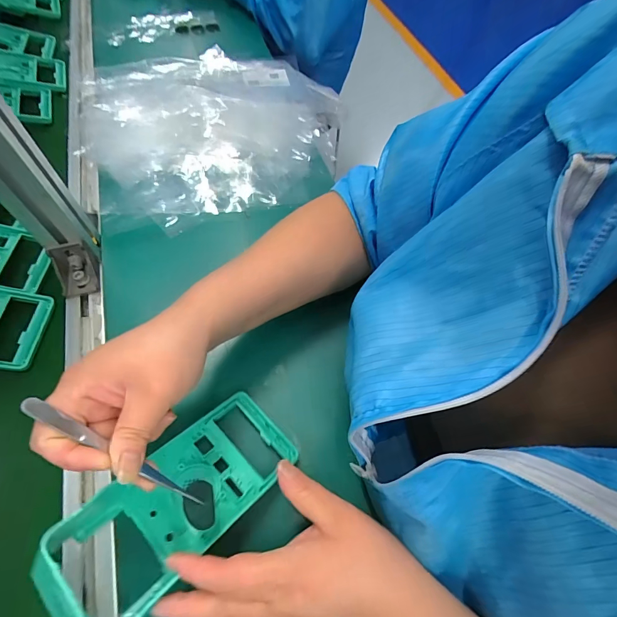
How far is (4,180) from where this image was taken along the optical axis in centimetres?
30.1

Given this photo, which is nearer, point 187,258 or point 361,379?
point 361,379

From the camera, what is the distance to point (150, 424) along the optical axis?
8.72 inches

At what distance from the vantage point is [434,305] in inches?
8.77

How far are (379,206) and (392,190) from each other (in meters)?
0.018

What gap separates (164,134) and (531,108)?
0.447m

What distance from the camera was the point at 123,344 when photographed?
0.230 meters

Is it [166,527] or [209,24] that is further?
[209,24]

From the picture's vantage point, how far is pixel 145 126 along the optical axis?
49.2 cm

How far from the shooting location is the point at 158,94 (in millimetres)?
523

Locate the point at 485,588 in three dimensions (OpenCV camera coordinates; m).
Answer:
(0.113, 0.179, 0.228)

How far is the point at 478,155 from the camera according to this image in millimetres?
225

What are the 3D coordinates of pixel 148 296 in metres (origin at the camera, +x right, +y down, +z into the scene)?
(-0.201, -0.015, 0.446)

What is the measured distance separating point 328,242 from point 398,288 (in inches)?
4.13

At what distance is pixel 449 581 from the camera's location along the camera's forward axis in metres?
0.248

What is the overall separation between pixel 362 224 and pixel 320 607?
285mm

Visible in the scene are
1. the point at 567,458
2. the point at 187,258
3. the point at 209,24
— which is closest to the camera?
the point at 567,458

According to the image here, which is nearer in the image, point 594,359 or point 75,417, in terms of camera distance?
point 594,359

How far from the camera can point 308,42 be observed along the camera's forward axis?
73.1 cm

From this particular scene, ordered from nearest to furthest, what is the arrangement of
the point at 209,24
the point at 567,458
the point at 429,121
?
the point at 567,458
the point at 429,121
the point at 209,24

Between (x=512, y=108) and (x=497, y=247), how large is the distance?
8.3 centimetres

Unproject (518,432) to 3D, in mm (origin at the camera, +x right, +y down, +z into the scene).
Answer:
(118, 70, 200)

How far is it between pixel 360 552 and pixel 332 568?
20 millimetres
